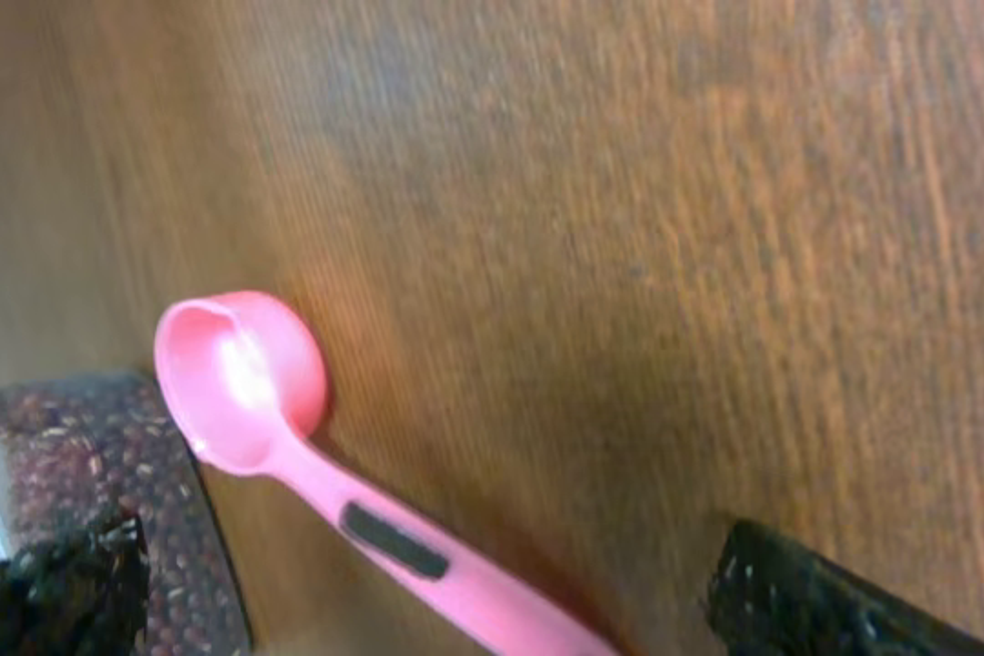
Would the hand remain short of the pink scoop at pixel <212, 354> following a 11 cm forward move along its axis? Write 1 for yes and 0 for no.
Answer: 0
Determine the left-right offset of the pink scoop at pixel <212, 354> from the fingertips. Roughly is fine.
Answer: Left 6 cm.
